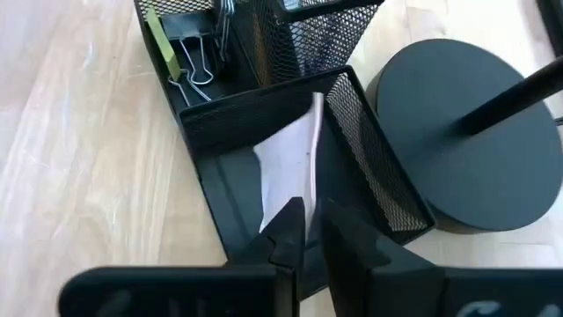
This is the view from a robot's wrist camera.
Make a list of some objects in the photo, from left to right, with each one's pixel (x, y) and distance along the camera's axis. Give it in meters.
1. yellow sticky note pad: [166, 50], 0.182 m
2. black mesh desk organizer: [271, 41], 0.143 m
3. black mesh desk organizer: [357, 168], 0.198 m
4. black round lamp base: [505, 176], 0.194 m

